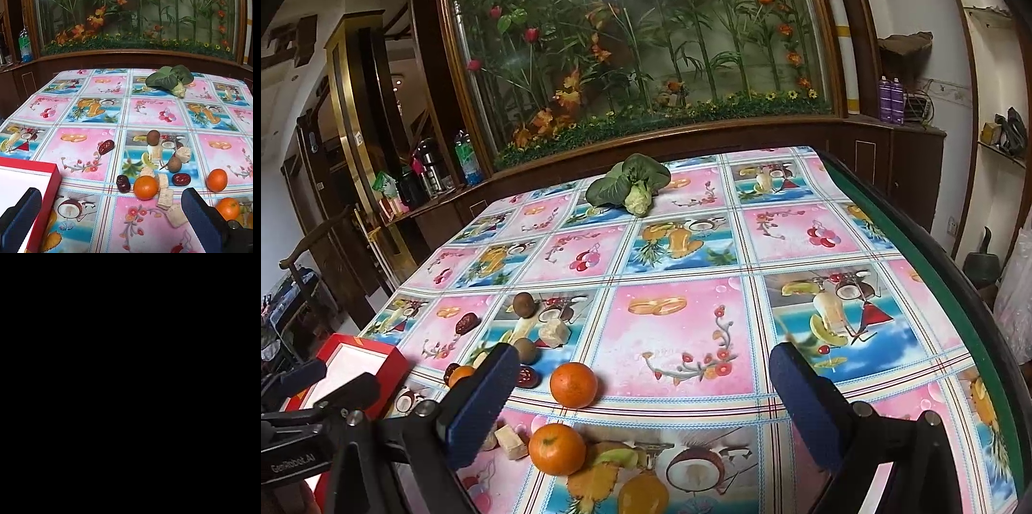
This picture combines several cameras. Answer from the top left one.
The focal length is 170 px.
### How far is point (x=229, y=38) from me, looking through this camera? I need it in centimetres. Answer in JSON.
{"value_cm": 112.8}

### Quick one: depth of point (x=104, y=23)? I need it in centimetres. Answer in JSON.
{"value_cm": 114.9}

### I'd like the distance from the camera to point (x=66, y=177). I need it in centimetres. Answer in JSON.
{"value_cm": 23.4}

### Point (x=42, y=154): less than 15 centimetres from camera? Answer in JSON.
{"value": false}

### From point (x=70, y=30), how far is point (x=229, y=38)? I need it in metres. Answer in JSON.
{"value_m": 1.357}

